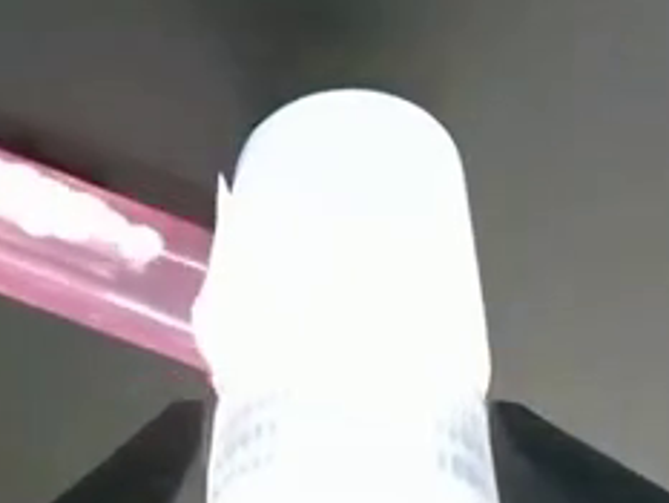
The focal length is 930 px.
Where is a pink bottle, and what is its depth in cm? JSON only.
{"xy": [64, 245], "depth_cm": 15.5}
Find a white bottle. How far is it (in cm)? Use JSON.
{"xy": [345, 346], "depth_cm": 10.2}
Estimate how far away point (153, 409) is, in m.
0.218
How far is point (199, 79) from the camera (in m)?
0.149
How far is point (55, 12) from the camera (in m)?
0.142
